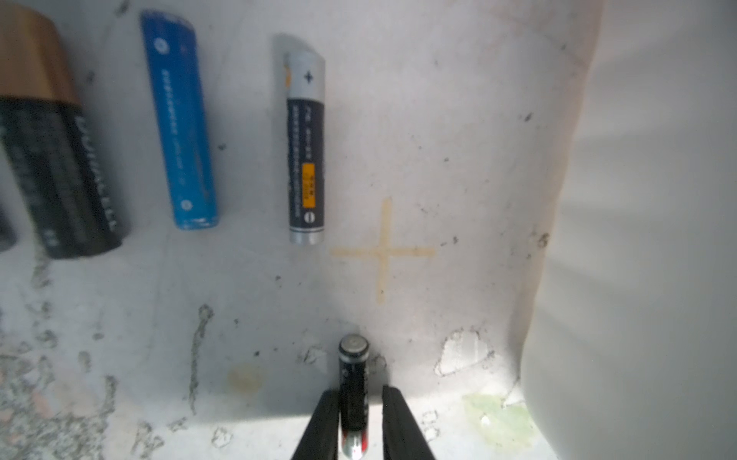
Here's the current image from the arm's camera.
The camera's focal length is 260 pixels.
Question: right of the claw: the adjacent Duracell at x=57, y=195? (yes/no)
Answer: no

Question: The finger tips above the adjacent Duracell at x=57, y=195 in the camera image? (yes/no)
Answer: no

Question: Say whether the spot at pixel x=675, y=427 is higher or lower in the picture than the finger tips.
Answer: lower

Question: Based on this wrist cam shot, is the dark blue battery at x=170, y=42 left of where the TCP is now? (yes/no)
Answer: yes

